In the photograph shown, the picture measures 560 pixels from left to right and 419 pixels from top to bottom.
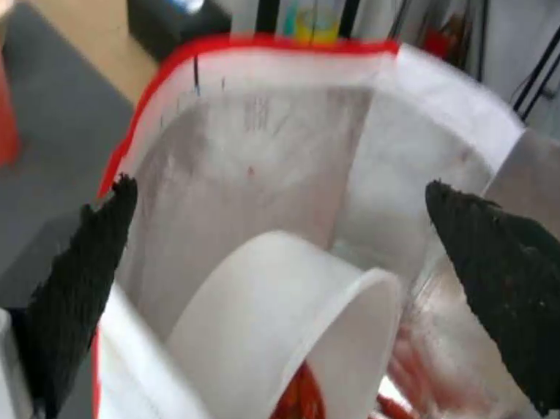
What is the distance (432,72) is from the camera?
0.256m

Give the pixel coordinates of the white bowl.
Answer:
(284, 338)

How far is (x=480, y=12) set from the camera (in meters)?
2.155

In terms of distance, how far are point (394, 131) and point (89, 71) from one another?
60.9 cm

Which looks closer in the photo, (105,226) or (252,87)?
(105,226)

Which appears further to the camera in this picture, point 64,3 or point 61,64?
point 64,3

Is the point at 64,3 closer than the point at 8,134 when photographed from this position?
No

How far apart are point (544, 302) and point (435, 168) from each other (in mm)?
195

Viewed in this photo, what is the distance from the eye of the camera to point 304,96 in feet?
0.849

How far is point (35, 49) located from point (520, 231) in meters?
0.814

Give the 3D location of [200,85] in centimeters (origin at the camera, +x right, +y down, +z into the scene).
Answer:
(-5.1, -6.0, 22.2)

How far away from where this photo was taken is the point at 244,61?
233mm

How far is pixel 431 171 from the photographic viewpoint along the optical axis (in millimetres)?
269

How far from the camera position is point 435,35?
2276 mm

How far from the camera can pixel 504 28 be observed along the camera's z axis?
95.08 inches

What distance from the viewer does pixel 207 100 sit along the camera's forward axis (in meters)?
0.229

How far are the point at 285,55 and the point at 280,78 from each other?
12 millimetres

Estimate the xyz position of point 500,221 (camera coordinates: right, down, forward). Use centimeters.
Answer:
(5.8, 0.2, 9.7)
